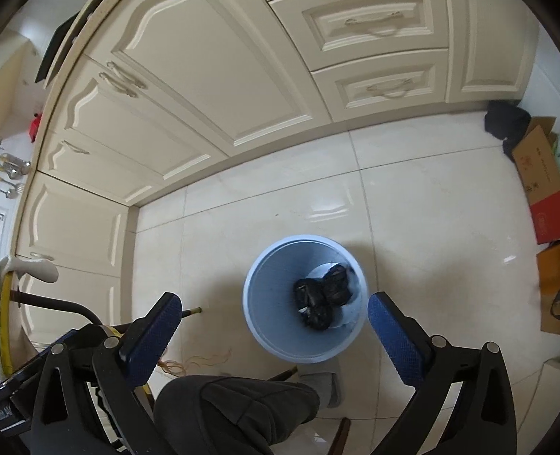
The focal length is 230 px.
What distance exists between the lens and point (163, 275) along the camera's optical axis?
966 millimetres

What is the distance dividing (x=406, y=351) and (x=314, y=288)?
517mm

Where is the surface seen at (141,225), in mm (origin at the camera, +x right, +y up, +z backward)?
(-816, 14, -1152)

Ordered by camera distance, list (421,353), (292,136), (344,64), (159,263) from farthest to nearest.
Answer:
1. (159,263)
2. (292,136)
3. (344,64)
4. (421,353)

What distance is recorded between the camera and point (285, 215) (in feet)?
2.522

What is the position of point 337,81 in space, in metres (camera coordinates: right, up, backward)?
(0.158, 0.393, -0.502)

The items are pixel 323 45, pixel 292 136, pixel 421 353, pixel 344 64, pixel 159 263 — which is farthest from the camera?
pixel 159 263

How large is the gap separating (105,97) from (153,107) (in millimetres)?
166

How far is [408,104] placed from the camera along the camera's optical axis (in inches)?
21.78

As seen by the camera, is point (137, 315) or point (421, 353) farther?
point (137, 315)

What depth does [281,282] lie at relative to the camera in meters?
0.565

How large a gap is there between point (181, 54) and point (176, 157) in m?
0.471

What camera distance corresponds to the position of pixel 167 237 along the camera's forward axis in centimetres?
101.2

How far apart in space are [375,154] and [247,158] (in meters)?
0.489

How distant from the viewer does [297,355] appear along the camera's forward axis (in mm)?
411

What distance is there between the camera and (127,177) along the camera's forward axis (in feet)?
2.833

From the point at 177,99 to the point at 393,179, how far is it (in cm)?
68.9

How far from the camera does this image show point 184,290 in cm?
88.7

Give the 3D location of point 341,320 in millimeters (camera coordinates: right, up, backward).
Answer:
(168, -252, -559)

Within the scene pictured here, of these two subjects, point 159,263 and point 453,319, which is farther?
point 159,263

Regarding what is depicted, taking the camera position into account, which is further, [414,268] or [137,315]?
[137,315]

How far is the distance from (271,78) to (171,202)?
82.3 cm

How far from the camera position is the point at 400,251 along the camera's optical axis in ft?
1.906
